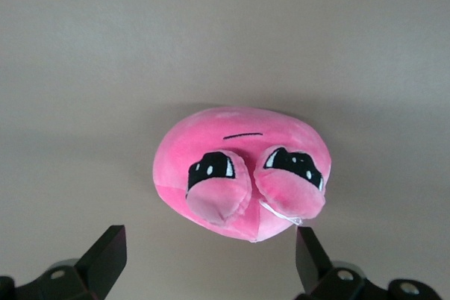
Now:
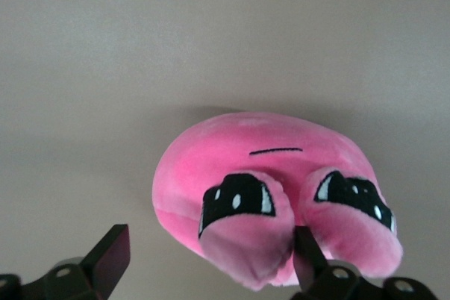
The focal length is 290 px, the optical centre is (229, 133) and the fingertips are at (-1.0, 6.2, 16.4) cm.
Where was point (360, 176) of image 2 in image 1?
[301, 150]
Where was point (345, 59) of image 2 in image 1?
[308, 59]
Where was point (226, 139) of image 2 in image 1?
[206, 128]
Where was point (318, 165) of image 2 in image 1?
[271, 144]
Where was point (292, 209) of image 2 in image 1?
[248, 174]
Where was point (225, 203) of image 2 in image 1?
[202, 172]
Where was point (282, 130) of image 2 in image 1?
[248, 120]
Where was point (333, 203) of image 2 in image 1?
[275, 169]
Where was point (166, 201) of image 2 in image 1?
[163, 178]
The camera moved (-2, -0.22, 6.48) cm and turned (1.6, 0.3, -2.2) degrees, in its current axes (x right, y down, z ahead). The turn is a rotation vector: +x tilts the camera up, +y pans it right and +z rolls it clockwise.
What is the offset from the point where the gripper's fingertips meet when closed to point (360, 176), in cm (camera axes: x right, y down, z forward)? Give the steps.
In image 1: (301, 150)
Lens distortion: small
With the camera's turn undone = (301, 150) rotated by (-1.6, -0.3, 2.2) degrees = (299, 161)
Disparity in x = 299 - 360 = -61 px
Pixels from centre = 299 - 229 = 70 px
Depth = (focal length · move right - pixels from centre · move ahead) / disparity = (290 · (-2) - 70 · 6.48) / (-61) = (-580 - 453.6) / (-61) = -1033.6 / (-61) = 16.9 cm
Right of the camera = (x - centre x) · depth / focal length = (360 - 229) · 16.9 / 290 = 7.6 cm
Down from the camera = (y - centre y) · depth / focal length = (176 - 133) · 16.9 / 290 = 2.5 cm
Offset = (right, down, depth) - fingertips = (7.6, 2.5, 16.9) - (-1.0, 6.2, 16.4) = (8.6, -3.7, 0.5) cm
Would the fingertips close on that exact spot? no
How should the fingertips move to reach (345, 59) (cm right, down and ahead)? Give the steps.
In image 1: (308, 59)
Lens distortion: small
With the camera's turn undone = (308, 59) rotated by (-1.6, -0.3, 2.2) degrees = (308, 71)
Disparity in x = 308 - 345 = -37 px
Pixels from centre = 308 - 229 = 79 px
Depth = (focal length · move right - pixels from centre · move ahead) / disparity = (290 · (-2) - 79 · 6.48) / (-37) = (-580 - 511.92) / (-37) = -1091.92 / (-37) = 29.5 cm
Right of the camera = (x - centre x) · depth / focal length = (345 - 229) · 29.5 / 290 = 11.8 cm
Down from the camera = (y - centre y) · depth / focal length = (59 - 133) · 29.5 / 290 = -7.5 cm
Offset = (right, down, depth) - fingertips = (11.8, -7.5, 29.5) - (-1.0, 6.2, 16.4) = (12.8, -13.7, 13.1) cm
Would the fingertips close on that exact spot? no
